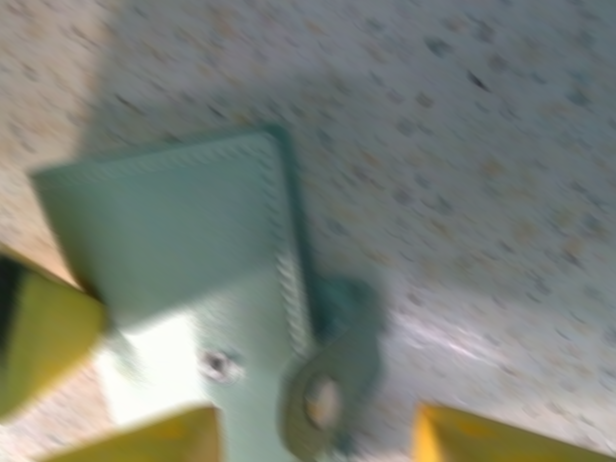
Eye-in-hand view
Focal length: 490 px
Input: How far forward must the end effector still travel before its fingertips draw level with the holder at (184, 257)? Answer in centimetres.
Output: Around 4.4 centimetres to go.
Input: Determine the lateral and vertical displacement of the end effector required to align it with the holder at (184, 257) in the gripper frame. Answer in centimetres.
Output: Just 3.4 centimetres to the left and 1.4 centimetres up.
